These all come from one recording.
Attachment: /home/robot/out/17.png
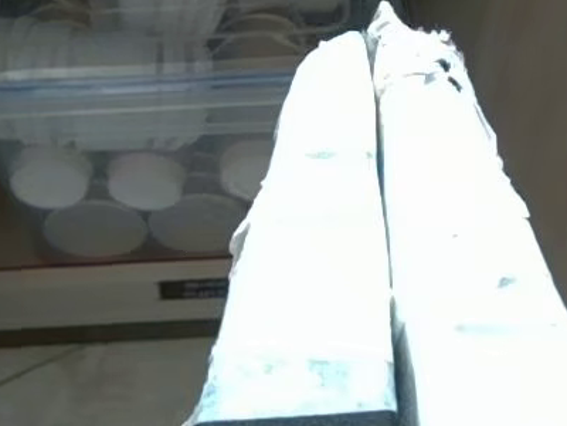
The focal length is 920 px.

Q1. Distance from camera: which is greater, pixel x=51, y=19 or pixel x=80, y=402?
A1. Pixel x=80, y=402.

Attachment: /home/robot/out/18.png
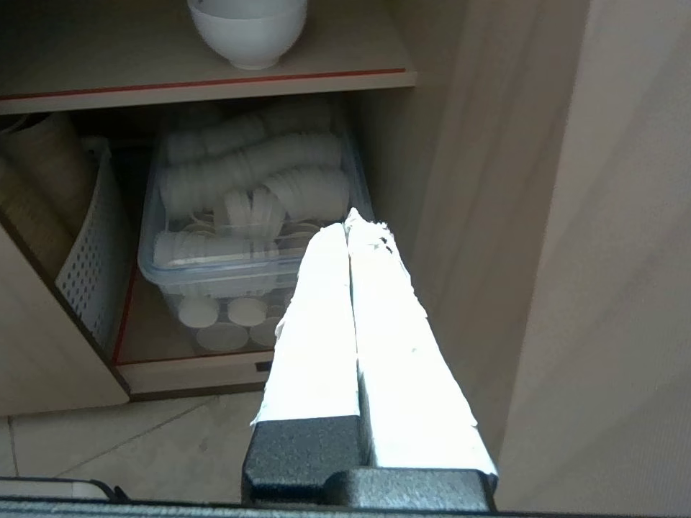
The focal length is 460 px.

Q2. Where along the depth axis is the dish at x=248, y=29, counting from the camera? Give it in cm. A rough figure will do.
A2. Approximately 42 centimetres.

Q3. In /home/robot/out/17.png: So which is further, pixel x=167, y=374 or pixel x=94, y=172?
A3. Pixel x=167, y=374.

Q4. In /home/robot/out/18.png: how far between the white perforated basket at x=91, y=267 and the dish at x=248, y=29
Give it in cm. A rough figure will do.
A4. Approximately 43 centimetres.

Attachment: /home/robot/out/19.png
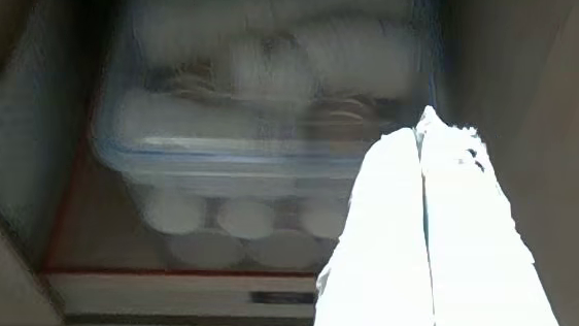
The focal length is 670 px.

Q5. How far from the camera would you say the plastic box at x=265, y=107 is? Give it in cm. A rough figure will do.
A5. Approximately 62 centimetres.

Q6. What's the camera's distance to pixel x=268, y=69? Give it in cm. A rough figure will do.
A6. Approximately 63 centimetres.

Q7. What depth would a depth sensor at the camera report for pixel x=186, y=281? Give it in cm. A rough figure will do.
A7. Approximately 71 centimetres.

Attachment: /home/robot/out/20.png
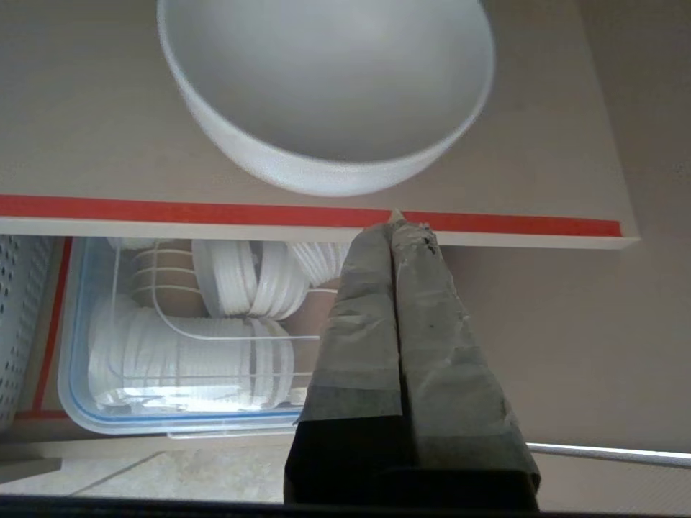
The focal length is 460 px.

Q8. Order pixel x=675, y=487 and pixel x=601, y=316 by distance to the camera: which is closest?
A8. Pixel x=675, y=487.

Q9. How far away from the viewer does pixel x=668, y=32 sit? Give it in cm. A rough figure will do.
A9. Approximately 21 centimetres.

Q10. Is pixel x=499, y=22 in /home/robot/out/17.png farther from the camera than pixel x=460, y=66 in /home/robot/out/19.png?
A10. Nope.

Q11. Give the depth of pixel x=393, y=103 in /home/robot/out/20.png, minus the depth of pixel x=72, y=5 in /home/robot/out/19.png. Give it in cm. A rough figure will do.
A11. -59 centimetres.

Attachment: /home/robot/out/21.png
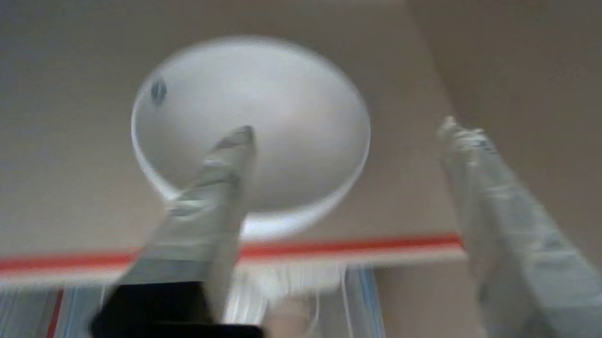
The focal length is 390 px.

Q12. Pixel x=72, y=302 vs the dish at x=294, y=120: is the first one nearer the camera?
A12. Nope.

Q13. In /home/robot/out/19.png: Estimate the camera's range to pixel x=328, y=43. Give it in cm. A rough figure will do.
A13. Approximately 65 centimetres.

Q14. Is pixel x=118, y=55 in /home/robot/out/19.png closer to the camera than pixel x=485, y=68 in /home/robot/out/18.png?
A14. Nope.

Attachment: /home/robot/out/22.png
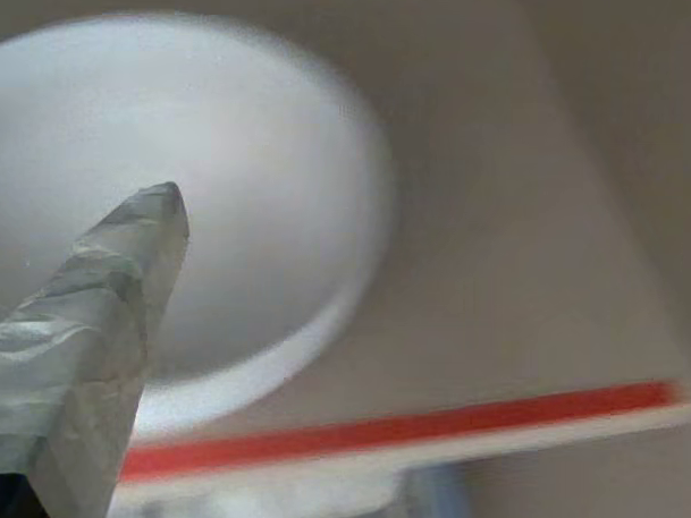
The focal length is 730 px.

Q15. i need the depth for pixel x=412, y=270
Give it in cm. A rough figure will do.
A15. Approximately 25 centimetres.

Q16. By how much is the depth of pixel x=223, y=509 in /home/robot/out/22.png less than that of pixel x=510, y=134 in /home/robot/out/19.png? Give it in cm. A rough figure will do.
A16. 7 centimetres.

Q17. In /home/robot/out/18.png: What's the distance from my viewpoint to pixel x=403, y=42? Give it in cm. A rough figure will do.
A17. Approximately 51 centimetres.

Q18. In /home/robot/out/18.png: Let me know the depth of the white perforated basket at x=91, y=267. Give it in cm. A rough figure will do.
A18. Approximately 65 centimetres.

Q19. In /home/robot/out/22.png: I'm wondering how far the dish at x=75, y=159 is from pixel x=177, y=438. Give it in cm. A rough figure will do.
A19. Approximately 9 centimetres.

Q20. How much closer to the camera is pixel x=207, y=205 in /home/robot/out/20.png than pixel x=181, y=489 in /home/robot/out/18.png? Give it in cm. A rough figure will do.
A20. 48 centimetres.

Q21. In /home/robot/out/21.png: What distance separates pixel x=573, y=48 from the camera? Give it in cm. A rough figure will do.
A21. Approximately 19 centimetres.

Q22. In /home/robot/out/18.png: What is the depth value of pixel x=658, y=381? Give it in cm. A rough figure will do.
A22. Approximately 23 centimetres.

